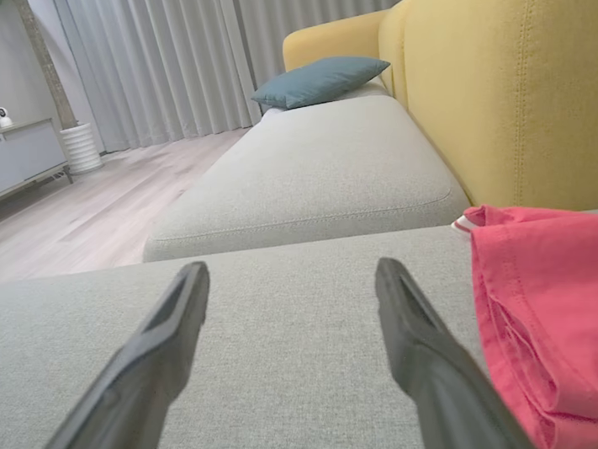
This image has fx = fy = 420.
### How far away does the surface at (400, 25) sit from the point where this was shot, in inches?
60.7 in.

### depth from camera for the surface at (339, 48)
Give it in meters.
2.717 m.

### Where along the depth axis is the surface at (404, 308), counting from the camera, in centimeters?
8.9 cm.

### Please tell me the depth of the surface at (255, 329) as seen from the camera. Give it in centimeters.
31.8 cm.

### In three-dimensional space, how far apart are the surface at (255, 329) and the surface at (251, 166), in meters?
0.606 m.

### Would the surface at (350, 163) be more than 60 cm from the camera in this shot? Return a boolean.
True

